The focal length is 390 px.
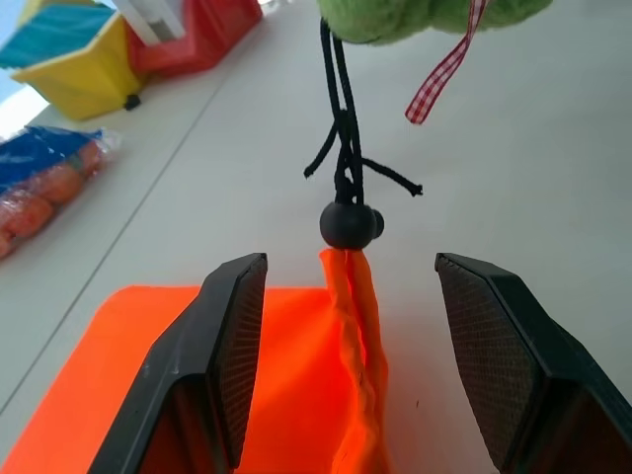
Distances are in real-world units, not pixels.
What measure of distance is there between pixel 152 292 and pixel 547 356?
17.8cm

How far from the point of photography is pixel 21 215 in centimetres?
32.2

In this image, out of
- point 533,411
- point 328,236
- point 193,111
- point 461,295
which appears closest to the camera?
point 533,411

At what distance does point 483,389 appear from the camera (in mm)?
76

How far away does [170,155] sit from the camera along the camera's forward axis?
35.1cm

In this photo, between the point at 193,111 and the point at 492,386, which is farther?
the point at 193,111

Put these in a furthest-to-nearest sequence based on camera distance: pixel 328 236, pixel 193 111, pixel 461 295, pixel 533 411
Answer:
1. pixel 193 111
2. pixel 328 236
3. pixel 461 295
4. pixel 533 411

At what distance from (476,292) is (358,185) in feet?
0.183

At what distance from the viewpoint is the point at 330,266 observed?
121 millimetres

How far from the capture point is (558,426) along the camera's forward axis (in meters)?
0.060

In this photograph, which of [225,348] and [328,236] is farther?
[328,236]

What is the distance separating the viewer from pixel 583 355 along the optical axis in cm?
6.1

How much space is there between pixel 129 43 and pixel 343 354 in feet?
1.695

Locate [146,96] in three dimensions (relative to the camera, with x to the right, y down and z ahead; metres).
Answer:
(-0.211, -0.179, 0.488)

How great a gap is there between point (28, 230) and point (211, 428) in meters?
0.353

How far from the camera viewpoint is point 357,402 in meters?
0.101

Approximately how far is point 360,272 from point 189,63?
1.427 feet

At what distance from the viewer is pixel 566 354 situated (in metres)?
0.061

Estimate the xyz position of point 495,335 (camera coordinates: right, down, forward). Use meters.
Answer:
(0.033, 0.018, 0.071)

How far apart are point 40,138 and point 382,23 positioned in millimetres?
355

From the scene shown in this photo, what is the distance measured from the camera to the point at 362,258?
123 mm

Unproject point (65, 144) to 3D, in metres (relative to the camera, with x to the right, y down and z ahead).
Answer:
(-0.226, -0.085, 0.352)

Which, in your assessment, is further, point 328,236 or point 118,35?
point 118,35
